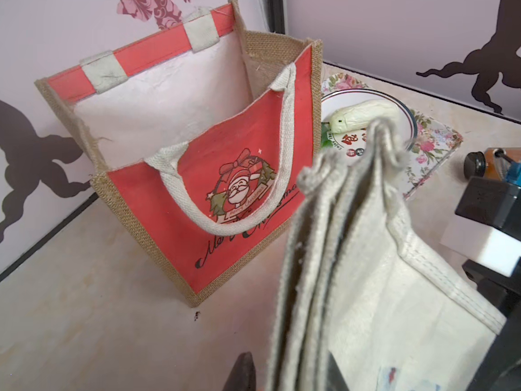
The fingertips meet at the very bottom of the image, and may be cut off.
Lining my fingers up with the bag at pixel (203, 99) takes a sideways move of 11.0 centimetres to the left.
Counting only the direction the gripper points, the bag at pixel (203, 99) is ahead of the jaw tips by 38.6 centimetres.
